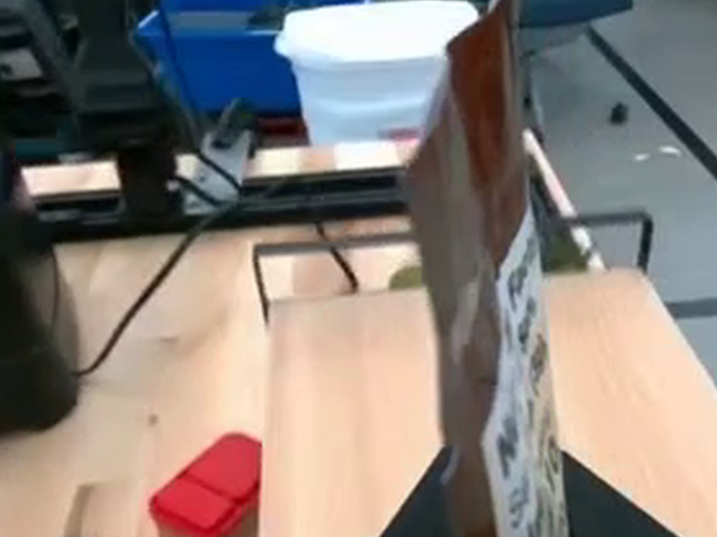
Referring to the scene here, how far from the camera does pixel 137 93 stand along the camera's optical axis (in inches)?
29.15

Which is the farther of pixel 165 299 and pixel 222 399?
pixel 165 299

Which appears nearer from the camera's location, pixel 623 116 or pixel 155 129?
pixel 155 129

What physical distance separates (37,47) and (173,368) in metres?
0.330

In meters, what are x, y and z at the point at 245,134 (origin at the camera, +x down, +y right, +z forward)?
(-0.147, -0.124, 0.960)

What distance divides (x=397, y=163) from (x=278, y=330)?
0.533 metres

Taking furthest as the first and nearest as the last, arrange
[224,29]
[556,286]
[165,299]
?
[224,29] > [165,299] > [556,286]

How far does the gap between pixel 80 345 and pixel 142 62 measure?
0.244 meters

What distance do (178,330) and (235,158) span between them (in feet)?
0.892

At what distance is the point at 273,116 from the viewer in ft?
7.197

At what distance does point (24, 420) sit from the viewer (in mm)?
578

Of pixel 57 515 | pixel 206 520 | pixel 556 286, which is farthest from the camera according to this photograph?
pixel 57 515

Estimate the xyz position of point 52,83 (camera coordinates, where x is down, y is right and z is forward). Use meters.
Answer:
(-0.076, -0.126, 0.366)

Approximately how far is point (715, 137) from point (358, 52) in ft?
5.098

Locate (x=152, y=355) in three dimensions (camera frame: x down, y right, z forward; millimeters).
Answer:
(69, -157, 654)

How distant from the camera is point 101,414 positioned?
59.8 cm

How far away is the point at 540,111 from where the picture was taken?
3.032 metres

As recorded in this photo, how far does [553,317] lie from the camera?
1.327 ft

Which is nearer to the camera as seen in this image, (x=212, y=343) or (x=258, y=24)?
(x=212, y=343)

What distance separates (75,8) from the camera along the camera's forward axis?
71.3 centimetres

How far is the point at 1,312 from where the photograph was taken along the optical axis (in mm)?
544

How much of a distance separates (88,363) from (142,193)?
0.685 feet

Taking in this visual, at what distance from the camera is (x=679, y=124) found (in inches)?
113.02
